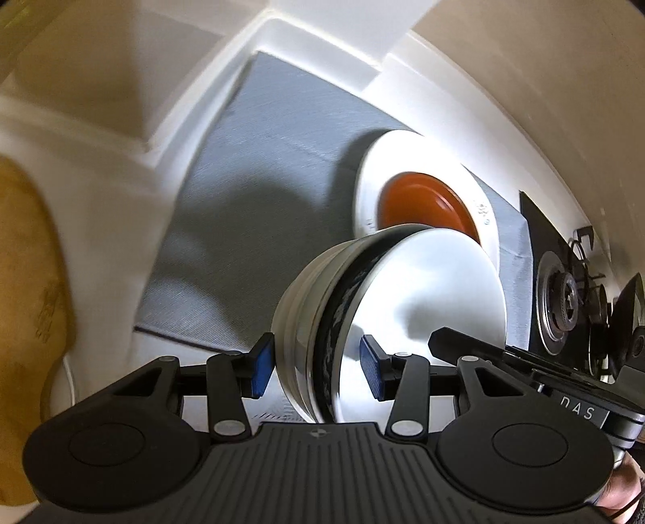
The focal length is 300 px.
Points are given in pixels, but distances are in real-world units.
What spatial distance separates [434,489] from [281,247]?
0.749ft

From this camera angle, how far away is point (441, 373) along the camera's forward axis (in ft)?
0.305

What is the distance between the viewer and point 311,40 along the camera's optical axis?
26.1 cm

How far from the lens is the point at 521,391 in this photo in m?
0.066

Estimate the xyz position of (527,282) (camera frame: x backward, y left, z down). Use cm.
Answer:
(-40.9, -34.2, 1.8)

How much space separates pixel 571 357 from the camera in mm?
505

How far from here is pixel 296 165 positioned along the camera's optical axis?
0.882ft

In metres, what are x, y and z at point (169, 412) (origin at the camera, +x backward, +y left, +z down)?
(-0.061, 0.036, 0.034)

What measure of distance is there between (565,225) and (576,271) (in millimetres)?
123

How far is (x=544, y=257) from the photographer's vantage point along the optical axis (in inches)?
18.50

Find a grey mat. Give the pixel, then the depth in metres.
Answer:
(250, 193), 0.248 metres

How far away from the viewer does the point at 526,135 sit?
0.429 metres

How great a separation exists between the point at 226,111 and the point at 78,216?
161 mm

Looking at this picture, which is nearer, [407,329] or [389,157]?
[407,329]

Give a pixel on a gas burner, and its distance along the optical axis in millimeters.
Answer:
(560, 298), 425 millimeters

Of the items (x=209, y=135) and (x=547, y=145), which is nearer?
(x=209, y=135)

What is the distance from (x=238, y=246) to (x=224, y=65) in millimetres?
161

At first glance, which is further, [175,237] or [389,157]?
[389,157]

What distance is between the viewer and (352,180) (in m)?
0.294
